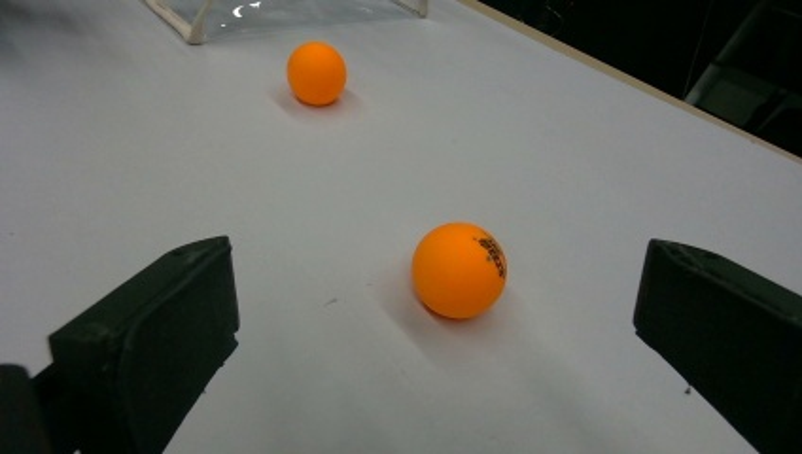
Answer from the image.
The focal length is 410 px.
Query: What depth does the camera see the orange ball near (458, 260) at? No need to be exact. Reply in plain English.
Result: It's 158 mm away.
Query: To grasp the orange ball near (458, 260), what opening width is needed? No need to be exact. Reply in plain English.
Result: Around 37 mm, I'd say.
